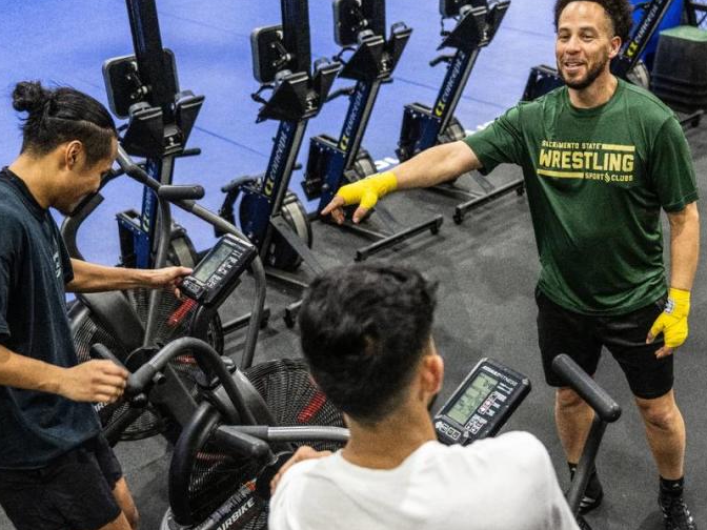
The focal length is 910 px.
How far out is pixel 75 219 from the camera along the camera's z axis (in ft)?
11.5

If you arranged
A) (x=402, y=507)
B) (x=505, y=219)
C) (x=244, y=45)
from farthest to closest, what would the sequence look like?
(x=244, y=45) → (x=505, y=219) → (x=402, y=507)

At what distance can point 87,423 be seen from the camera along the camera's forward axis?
89.8 inches

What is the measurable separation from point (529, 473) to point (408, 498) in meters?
0.18

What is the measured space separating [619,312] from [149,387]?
1.42 metres

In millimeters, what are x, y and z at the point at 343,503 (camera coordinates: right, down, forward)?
(-14, 329, 1247)

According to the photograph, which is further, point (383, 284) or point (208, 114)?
point (208, 114)

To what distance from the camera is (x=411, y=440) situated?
1.30 meters

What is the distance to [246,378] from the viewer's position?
2.78 meters

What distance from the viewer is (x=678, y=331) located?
2.75m

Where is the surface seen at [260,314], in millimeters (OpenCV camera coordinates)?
(-357, 192, 3478)

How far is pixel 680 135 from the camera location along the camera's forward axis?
259 centimetres

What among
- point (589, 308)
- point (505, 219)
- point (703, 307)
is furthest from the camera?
point (505, 219)

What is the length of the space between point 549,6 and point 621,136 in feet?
24.4

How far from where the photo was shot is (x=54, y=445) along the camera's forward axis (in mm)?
2162

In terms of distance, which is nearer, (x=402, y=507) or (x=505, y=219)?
(x=402, y=507)

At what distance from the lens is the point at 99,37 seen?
865 centimetres

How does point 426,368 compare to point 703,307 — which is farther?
point 703,307

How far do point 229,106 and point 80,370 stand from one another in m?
5.22

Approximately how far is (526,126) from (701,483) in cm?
157

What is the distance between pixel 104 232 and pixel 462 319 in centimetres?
227

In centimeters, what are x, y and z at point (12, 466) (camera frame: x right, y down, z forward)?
(-81, 48, 215)

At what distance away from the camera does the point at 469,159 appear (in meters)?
2.86
